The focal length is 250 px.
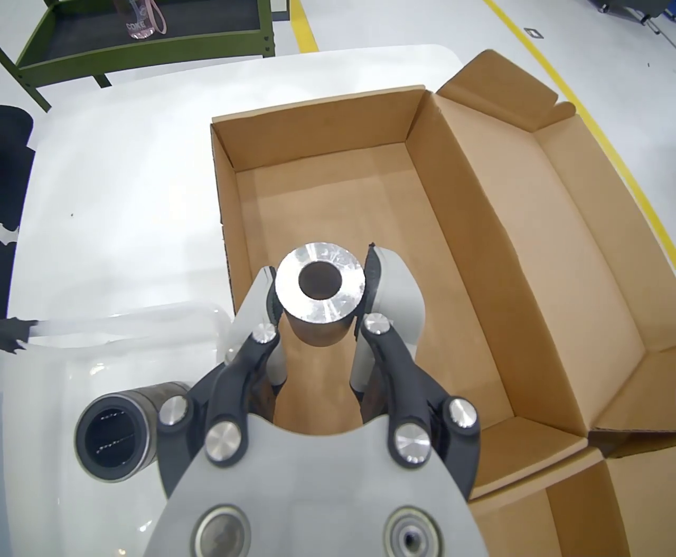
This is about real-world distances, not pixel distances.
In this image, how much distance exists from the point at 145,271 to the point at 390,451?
0.905 feet

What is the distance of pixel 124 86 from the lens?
1.056ft

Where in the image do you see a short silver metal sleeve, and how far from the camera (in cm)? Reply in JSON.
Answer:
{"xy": [319, 310], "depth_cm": 10.4}

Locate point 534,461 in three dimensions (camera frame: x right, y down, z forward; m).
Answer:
(0.127, 0.123, 0.142)

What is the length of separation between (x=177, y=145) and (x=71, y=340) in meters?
0.233

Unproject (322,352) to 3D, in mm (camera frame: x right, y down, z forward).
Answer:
(-7, 77, 222)

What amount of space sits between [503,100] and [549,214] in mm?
134

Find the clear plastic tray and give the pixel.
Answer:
(104, 324)

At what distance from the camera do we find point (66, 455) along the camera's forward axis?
19.0 centimetres

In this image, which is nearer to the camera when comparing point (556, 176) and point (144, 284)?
point (144, 284)

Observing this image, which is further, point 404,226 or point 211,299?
point 404,226

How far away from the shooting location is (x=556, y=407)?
0.166 meters

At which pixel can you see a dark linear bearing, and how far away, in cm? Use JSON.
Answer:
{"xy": [118, 438], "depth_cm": 15.6}

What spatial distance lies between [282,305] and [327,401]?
0.475ft

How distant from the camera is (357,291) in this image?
0.353 feet

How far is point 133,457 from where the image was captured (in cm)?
13.7

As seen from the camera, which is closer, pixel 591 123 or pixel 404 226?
pixel 404 226

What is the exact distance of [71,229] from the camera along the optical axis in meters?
0.257

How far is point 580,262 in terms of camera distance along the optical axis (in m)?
0.227

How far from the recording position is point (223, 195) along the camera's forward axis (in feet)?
0.676
